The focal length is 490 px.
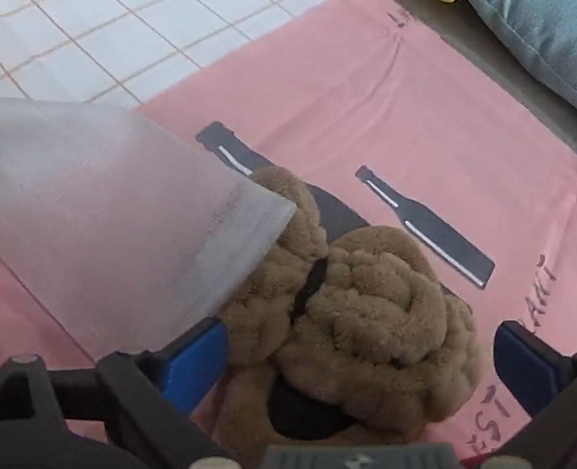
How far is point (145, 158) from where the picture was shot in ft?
0.563

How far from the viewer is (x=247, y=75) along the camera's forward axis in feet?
0.975

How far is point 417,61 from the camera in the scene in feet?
1.178

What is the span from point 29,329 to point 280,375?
106 mm

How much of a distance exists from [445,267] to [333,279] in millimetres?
111

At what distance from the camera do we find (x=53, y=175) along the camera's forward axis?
16.5cm

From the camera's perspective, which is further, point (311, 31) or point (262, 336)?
point (311, 31)

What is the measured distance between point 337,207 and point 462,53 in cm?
24.6

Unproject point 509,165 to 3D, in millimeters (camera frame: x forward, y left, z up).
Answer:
(334, -160, 50)

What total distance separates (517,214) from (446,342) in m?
0.171

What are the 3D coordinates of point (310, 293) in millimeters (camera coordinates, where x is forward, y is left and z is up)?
(181, -8, -21)

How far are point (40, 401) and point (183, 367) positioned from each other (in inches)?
1.62

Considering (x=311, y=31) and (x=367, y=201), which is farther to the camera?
(x=311, y=31)

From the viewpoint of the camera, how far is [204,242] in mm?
168

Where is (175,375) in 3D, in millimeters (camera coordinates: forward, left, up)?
(105, 26, -31)

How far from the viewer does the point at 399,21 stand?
0.390 metres

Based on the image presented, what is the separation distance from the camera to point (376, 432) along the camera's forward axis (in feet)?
0.600

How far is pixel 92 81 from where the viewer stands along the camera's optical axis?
0.846ft

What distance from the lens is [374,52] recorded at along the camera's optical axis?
349mm

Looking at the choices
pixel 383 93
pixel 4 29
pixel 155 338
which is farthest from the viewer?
pixel 383 93

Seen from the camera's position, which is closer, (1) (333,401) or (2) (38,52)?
(1) (333,401)

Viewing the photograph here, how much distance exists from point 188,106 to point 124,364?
0.206 m

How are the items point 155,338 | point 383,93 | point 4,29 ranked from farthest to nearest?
point 383,93, point 4,29, point 155,338
